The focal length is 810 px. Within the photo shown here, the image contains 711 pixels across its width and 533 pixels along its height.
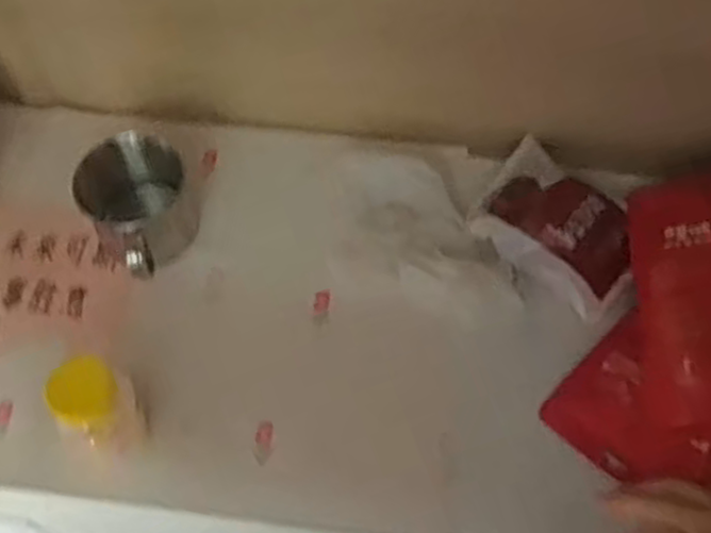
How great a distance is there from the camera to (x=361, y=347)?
2.233 ft

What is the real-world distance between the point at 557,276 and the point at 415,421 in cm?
17.1

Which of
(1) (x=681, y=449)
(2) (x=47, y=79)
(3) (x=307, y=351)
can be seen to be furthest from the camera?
(2) (x=47, y=79)

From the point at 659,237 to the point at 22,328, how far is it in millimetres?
541

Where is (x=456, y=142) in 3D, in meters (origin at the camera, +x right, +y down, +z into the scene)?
(0.096, -0.120, 0.777)

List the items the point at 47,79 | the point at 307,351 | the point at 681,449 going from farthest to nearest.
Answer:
the point at 47,79 → the point at 307,351 → the point at 681,449

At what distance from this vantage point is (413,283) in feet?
2.257

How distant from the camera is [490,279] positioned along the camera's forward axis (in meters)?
0.691

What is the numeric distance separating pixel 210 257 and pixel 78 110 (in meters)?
0.212

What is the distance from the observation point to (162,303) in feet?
2.281

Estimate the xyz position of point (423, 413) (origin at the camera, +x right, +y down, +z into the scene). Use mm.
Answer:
(54, 117, 659)

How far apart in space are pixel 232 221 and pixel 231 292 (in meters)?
0.073

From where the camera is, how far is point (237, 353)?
2.234 ft

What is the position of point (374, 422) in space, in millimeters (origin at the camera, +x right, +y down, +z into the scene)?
(15, 124, 657)

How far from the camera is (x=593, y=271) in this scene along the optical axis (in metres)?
0.688

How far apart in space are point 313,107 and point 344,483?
1.133ft

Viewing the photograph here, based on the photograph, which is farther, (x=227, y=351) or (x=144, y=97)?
(x=144, y=97)

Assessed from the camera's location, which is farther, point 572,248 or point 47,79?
point 47,79

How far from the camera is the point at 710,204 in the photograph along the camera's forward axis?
67.4cm

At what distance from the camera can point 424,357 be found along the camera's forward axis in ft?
2.213

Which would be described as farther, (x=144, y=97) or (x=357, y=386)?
(x=144, y=97)

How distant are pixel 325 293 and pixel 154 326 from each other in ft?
0.481

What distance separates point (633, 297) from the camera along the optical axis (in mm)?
676
